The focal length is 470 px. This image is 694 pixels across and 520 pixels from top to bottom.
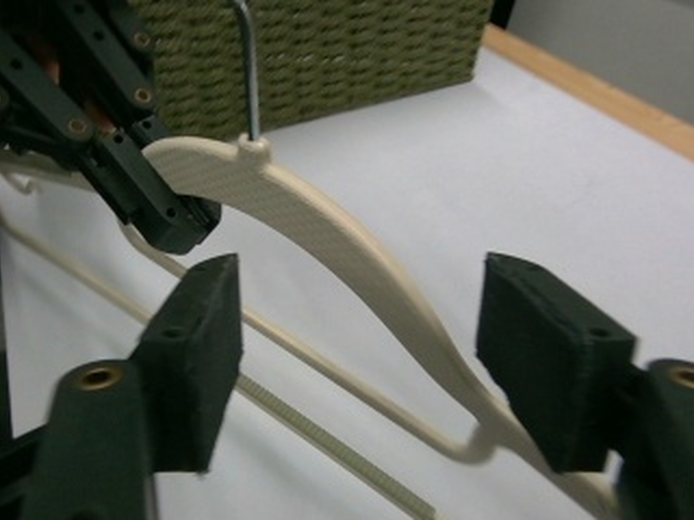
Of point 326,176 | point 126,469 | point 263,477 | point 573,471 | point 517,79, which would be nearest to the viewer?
point 126,469

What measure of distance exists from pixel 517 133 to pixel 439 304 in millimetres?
210

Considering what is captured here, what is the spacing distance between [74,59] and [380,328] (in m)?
0.189

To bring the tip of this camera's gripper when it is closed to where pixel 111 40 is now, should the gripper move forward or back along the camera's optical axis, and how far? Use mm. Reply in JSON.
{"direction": "forward", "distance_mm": 41}

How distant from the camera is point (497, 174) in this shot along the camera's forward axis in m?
0.369

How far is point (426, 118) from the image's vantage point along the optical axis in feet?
1.387

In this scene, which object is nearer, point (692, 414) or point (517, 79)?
point (692, 414)

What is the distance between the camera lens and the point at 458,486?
0.209 metres

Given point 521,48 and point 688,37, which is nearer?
point 521,48

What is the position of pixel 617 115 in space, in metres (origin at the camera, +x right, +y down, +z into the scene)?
(0.265, -0.142, 0.478)

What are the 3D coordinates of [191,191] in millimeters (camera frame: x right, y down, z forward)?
(-46, -20, 138)

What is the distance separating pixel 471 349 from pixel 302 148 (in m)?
0.214

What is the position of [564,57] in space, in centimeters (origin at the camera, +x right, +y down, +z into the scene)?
(69.2, -64.7, 153.5)

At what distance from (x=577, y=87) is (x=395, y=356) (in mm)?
416

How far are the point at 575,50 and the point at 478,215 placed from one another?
57.11 inches

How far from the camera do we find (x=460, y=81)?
46.8 centimetres

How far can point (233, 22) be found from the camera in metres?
0.327

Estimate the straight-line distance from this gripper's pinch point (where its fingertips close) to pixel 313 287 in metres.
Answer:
0.173

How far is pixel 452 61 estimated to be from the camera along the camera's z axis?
1.468 ft

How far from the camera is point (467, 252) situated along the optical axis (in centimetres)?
31.0

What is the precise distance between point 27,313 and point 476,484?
0.836 feet

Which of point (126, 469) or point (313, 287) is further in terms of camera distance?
point (313, 287)

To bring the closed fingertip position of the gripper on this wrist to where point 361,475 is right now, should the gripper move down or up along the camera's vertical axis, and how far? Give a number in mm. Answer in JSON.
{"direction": "down", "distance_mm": 89}

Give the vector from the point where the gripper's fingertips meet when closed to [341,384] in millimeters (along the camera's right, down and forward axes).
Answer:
(-5, 55, 121)

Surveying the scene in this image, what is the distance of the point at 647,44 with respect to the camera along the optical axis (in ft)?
4.381

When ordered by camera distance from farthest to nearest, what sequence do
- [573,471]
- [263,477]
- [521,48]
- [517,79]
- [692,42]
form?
[692,42]
[521,48]
[517,79]
[263,477]
[573,471]

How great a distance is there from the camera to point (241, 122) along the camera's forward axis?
0.377m
